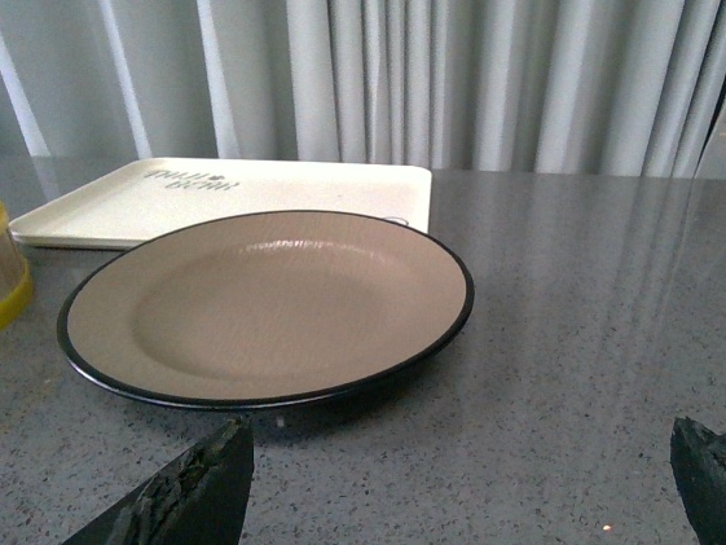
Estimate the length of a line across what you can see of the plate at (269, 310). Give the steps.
Physical size ≈ 21.5 cm
Edges: (59, 329), (472, 291)
Size in pixels = √((472 − 59)² + (329 − 291)²) = 415 px
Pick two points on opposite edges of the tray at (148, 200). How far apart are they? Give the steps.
Physical size ≈ 41.6 cm
Edges: (37, 208), (430, 188)
Size in pixels = √((430 − 37)² + (208 − 188)²) = 394 px
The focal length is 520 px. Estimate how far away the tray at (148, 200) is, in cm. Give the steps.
Depth = focal length × physical size ÷ size in pixels = 520 × 41.6 ÷ 394 = 54.9 cm
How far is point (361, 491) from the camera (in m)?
0.233
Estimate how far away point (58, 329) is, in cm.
25.1
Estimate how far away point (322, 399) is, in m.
0.221
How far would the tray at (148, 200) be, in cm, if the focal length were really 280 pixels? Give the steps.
Depth = focal length × physical size ÷ size in pixels = 280 × 41.6 ÷ 394 = 29.6 cm
